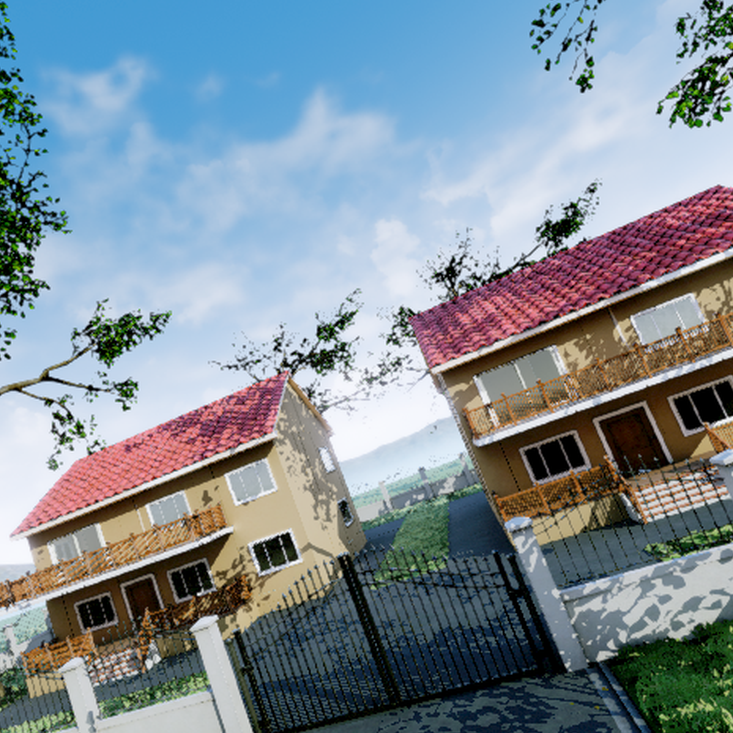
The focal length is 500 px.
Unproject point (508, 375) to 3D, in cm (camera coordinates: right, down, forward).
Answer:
(666, 64, 2523)

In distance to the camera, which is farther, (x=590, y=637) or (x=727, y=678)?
(x=590, y=637)

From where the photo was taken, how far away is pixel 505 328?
62.6 feet

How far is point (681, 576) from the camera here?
331 inches

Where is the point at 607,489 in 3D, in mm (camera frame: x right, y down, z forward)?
(7393, 3944, 16311)

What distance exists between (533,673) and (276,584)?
13075 mm

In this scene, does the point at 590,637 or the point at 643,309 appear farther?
the point at 643,309

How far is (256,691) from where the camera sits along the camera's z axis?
9.16 metres

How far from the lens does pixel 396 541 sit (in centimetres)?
2517

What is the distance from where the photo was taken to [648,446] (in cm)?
1813

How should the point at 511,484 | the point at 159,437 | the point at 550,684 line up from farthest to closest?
the point at 159,437 > the point at 511,484 > the point at 550,684

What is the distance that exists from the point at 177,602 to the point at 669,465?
19.3m

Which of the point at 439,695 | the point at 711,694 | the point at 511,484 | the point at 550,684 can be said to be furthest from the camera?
the point at 511,484

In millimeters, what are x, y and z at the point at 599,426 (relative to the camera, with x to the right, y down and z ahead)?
(7985, 2227, 18427)

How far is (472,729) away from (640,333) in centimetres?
1505

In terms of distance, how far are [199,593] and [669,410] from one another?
745 inches

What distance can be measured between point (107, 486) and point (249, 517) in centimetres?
703

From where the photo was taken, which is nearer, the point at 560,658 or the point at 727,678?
the point at 727,678

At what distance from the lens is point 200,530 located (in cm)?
1777

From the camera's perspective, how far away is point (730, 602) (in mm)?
8250

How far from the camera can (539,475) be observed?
18478 millimetres

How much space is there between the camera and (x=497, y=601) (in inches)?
494

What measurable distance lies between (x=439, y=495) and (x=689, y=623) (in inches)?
1151
